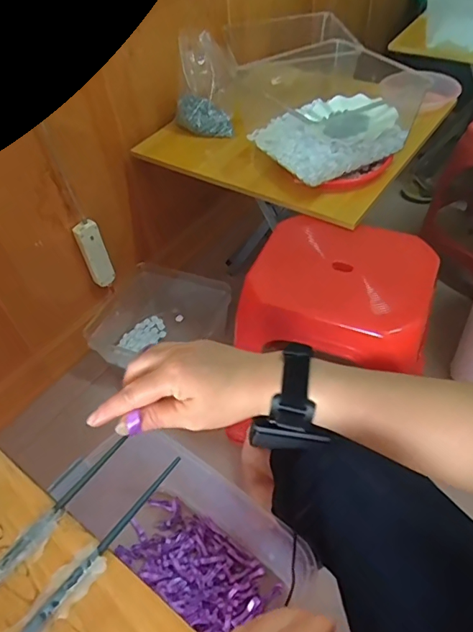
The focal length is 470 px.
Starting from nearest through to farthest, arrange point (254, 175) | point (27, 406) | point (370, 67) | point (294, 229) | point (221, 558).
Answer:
point (294, 229), point (221, 558), point (254, 175), point (27, 406), point (370, 67)

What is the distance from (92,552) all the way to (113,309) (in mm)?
1042

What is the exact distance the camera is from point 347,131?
1.044 meters

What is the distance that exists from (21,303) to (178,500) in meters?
0.593

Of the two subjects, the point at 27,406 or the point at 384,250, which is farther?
the point at 27,406

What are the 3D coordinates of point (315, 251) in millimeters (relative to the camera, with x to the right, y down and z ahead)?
(142, -116, 850)

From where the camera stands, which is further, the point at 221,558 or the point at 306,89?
the point at 306,89

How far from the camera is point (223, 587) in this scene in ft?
3.027

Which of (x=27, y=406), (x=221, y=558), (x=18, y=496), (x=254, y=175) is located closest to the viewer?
(x=18, y=496)

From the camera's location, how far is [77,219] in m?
1.142

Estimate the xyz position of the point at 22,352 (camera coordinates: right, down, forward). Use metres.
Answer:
(-0.544, 0.092, 1.198)

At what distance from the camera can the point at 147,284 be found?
4.707 feet

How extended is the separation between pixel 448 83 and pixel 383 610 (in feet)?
3.907

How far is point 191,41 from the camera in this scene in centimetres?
109.5

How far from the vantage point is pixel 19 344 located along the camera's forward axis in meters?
1.177

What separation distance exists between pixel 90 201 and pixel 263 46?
814 mm

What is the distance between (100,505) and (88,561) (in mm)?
805

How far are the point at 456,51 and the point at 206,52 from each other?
0.831 meters

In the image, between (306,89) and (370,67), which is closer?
(306,89)

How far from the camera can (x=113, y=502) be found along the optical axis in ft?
3.529

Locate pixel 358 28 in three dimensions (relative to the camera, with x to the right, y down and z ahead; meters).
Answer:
(0.548, -1.292, 2.117)

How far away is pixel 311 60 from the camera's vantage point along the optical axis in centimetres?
112.2

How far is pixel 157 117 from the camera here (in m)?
1.199
